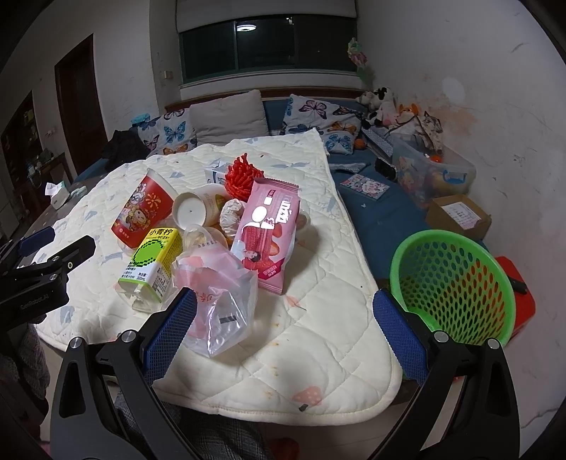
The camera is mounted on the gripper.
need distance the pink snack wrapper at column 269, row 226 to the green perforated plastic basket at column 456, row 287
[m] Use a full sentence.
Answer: In the real scene, the pink snack wrapper at column 269, row 226 and the green perforated plastic basket at column 456, row 287 are separated by 0.433 m, point to point.
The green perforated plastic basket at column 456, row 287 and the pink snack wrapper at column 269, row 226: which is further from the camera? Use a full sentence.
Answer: From the camera's viewpoint, the farther of the green perforated plastic basket at column 456, row 287 and the pink snack wrapper at column 269, row 226 is the green perforated plastic basket.
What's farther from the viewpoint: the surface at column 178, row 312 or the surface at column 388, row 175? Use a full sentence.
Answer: Between the surface at column 178, row 312 and the surface at column 388, row 175, the greater distance from the camera belongs to the surface at column 388, row 175.
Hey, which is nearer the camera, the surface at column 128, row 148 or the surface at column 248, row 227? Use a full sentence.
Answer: Between the surface at column 128, row 148 and the surface at column 248, row 227, the lens is nearest to the surface at column 248, row 227.
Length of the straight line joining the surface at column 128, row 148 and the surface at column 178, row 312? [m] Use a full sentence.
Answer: The estimated distance from the surface at column 178, row 312 to the surface at column 128, row 148 is 2.065 m.
